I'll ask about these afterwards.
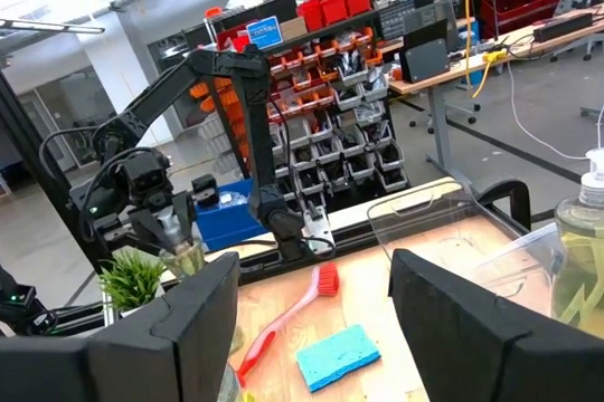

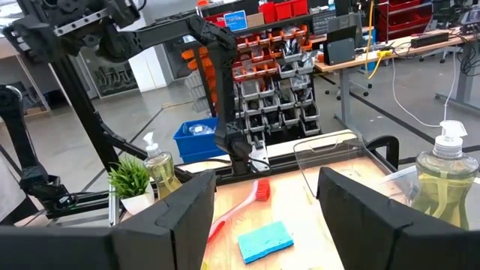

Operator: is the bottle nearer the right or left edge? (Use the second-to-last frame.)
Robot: Right
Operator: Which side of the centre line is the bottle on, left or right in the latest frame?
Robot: Right
